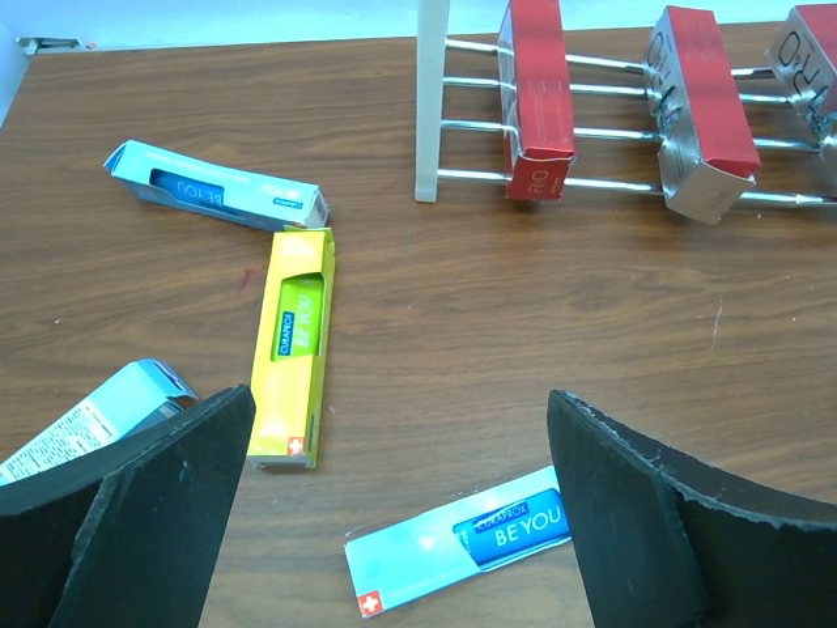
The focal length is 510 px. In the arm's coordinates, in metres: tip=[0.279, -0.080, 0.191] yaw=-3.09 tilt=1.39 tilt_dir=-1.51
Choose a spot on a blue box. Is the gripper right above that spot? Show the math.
Blue box: at (147, 393)
Where the gripper would land: (410, 517)
Error right in the image ≈ -0.157 m
Error up in the image ≈ 0.063 m
Image right, in the arm's axes = (cos(yaw), sin(yaw)) = (cos(-3.09), sin(-3.09)) = (-0.999, -0.052)
Image up, in the arm's axes = (-sin(yaw), cos(yaw)) = (0.052, -0.999)
Move = error right · image right + error up · image up = -0.157 · (-0.999, -0.052) + 0.063 · (0.052, -0.999) = (0.160, -0.055) m
New position = tip + move = (0.279, -0.080) + (0.160, -0.055) = (0.439, -0.135) m
Length of the move = √(0.160² + (-0.055)²) = 0.169 m
Lined up (within 0.02 m)? 0.169 ≥ 0.02, so no
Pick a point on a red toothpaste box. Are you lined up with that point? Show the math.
Red toothpaste box: at (539, 123)
Where the gripper would land: (410, 517)
Error right in the image ≈ 0.089 m
Error up in the image ≈ 0.246 m
Image right, in the arm's axes = (cos(yaw), sin(yaw)) = (cos(-3.09), sin(-3.09)) = (-0.999, -0.052)
Image up, in the arm's axes = (-sin(yaw), cos(yaw)) = (0.052, -0.999)
Move = error right · image right + error up · image up = 0.089 · (-0.999, -0.052) + 0.246 · (0.052, -0.999) = (-0.076, -0.250) m
New position = tip + move = (0.279, -0.080) + (-0.076, -0.250) = (0.203, -0.330) m
Length of the move = √((-0.076)² + (-0.250)²) = 0.261 m
Lined up (within 0.02 m)? 0.261 ≥ 0.02, so no
